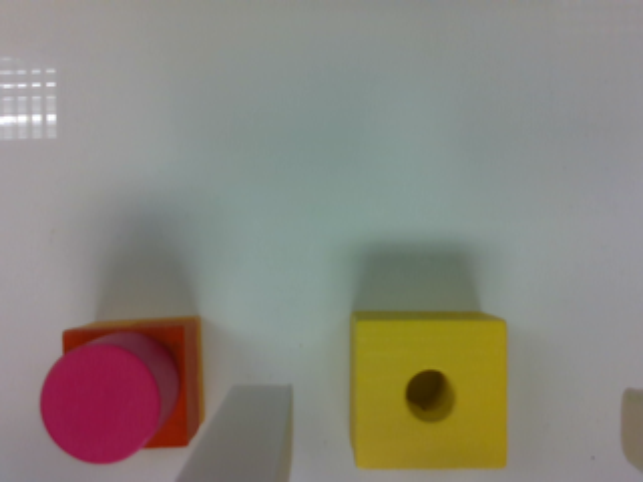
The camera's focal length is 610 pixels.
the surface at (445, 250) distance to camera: 23.4 cm
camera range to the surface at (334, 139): 23.5 cm
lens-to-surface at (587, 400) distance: 23.4 cm
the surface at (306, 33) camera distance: 23.5 cm
